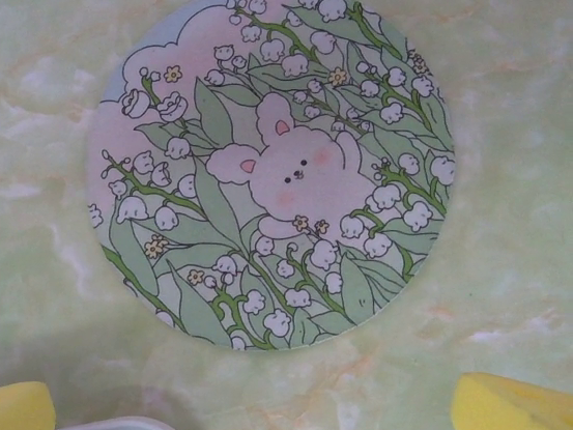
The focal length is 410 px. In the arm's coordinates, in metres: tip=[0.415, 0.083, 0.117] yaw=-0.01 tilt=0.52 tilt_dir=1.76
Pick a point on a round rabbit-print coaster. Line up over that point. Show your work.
Round rabbit-print coaster: pixel (273, 165)
Going straight down, the gripper lands at: (274, 331)
Gap right in the picture ~ 0.001 m
Gap up in the picture ~ 0.079 m
Picture right, in the arm's axes = (cos(yaw), sin(yaw)) = (cos(-0.01), sin(-0.01)) = (1.000, -0.010)
Picture up, in the arm's axes = (-sin(yaw), cos(yaw)) = (0.010, 1.000)
Move = gap right * picture right + gap up * picture up = 0.001 * (1.000, -0.010) + 0.079 * (0.010, 1.000) = (0.002, 0.079) m
Target = tip + move = (0.415, 0.083) + (0.002, 0.079) = (0.417, 0.162) m
Length of the move = sqrt(0.002**2 + 0.079**2) = 0.079 m
Lined up before moving (within 0.02 m)? 0.079 >= 0.02, so no
